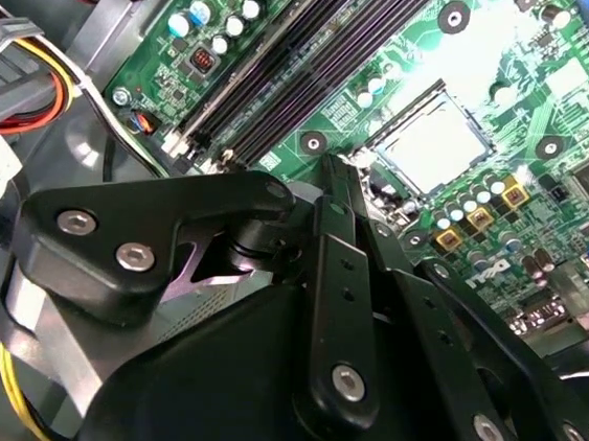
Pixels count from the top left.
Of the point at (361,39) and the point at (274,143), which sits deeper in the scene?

The point at (274,143)

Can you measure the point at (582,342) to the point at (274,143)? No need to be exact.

0.16 metres

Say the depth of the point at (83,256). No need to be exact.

0.07 metres

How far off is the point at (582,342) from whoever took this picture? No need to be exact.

0.18 metres

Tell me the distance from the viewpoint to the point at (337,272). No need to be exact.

0.09 metres

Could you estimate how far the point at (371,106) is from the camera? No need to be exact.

0.18 metres

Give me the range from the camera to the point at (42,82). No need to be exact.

0.15 metres

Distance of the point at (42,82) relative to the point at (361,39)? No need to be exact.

0.12 metres

